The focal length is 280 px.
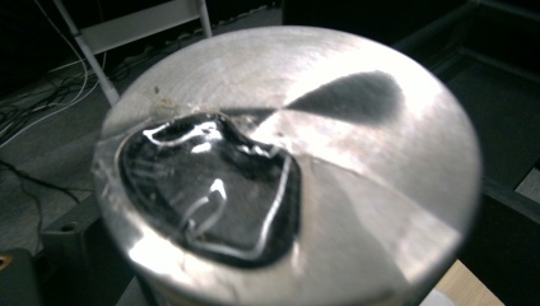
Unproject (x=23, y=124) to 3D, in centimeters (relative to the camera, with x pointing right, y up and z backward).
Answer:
(-158.5, 18.2, -176.8)

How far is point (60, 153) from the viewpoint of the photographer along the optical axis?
63.24 inches

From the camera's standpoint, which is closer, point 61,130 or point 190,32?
point 61,130

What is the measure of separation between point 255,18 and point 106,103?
1.54m

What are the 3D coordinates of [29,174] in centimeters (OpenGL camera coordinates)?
(-132.5, -12.0, -151.7)

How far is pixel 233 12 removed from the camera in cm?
252.5

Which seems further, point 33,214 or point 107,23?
point 107,23

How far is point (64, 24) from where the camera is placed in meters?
1.80

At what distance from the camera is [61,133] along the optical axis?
1.71m

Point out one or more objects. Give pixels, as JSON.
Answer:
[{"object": "can", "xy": [287, 166]}]

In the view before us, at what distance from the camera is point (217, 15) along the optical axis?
2.44m

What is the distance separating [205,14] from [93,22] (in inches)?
29.95

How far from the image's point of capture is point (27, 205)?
139.2 cm

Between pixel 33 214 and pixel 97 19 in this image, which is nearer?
pixel 33 214

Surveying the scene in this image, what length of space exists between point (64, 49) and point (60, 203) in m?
1.17

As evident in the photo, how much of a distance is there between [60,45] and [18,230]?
1.27 metres

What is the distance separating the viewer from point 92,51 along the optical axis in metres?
1.79

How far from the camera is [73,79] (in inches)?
80.54
